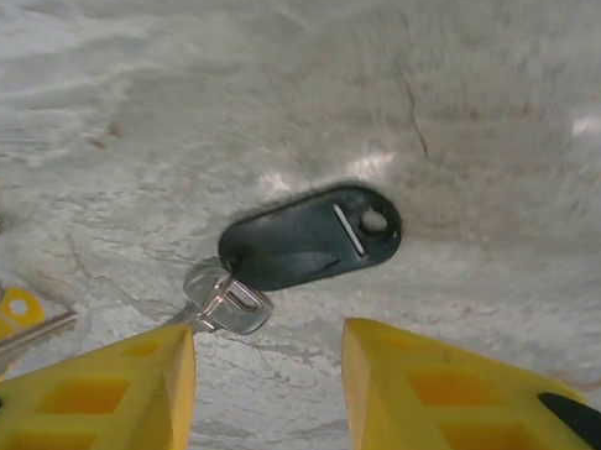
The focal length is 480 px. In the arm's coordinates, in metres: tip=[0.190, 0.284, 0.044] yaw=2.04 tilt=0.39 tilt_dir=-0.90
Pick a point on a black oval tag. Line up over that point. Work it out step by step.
Black oval tag: at (314, 235)
Spot straight below the gripper: (313, 251)
Gap right in the picture ≈ 0.000 m
Gap up in the picture ≈ 0.004 m
Picture right, in the arm's axes = (cos(yaw), sin(yaw)) = (cos(2.04), sin(2.04)) = (-0.452, 0.892)
Picture up, in the arm's axes = (-sin(yaw), cos(yaw)) = (-0.892, -0.452)
Move = gap right * picture right + gap up * picture up = 0.000 * (-0.452, 0.892) + 0.004 * (-0.892, -0.452) = (-0.004, -0.002) m
Goal = tip + move = (0.190, 0.284) + (-0.004, -0.002) = (0.186, 0.282) m
Distance to move = sqrt((-0.004)^2 + (-0.002)^2) = 0.004 m
Lined up before moving (within 0.02 m)? 0.004 < 0.02, so yes
